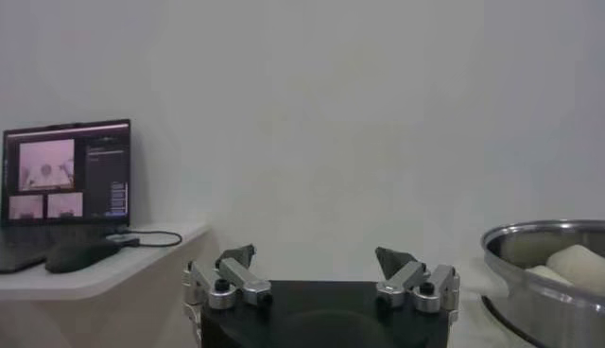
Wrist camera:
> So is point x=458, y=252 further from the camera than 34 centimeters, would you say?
yes
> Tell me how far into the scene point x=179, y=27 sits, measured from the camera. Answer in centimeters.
73.9 centimeters
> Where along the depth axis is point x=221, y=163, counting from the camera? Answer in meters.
0.734 meters
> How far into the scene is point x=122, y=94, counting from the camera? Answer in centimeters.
76.8 centimeters
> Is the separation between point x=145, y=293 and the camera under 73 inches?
yes
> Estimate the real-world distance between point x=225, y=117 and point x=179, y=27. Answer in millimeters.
246 millimeters
